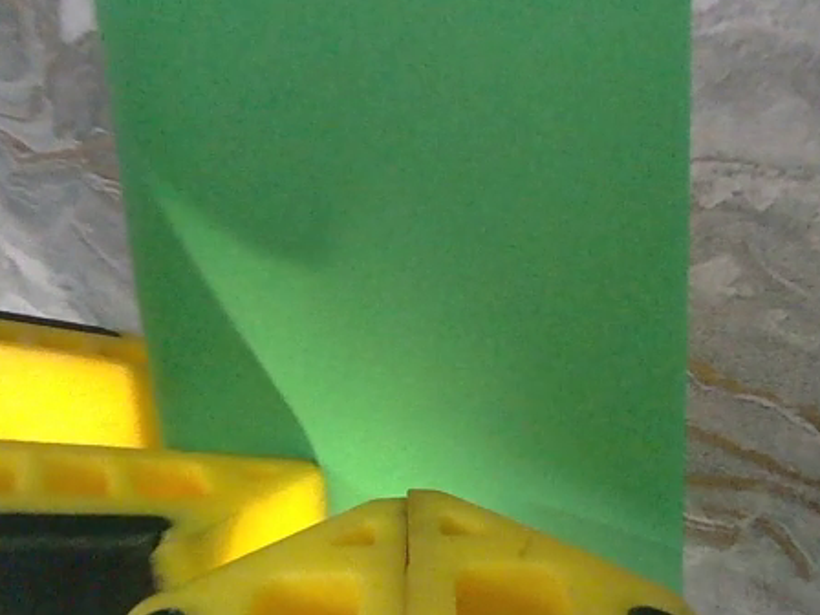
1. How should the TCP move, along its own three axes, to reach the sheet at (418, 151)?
0.2 centimeters right, 4.2 centimeters up, 3.1 centimeters forward
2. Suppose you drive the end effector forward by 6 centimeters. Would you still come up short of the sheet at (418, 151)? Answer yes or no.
No
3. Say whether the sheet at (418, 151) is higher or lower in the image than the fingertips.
Higher
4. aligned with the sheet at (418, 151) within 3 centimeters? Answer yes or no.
No
